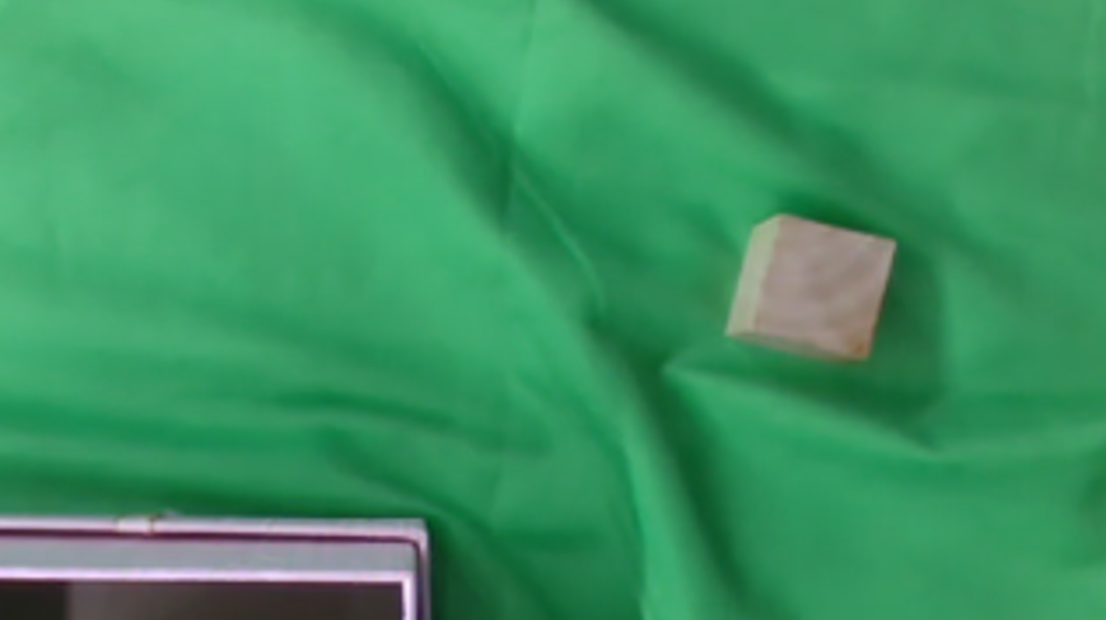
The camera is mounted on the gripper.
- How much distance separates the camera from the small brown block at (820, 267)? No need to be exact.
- It's 399 millimeters away.
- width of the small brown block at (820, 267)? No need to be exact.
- Close to 36 millimeters.
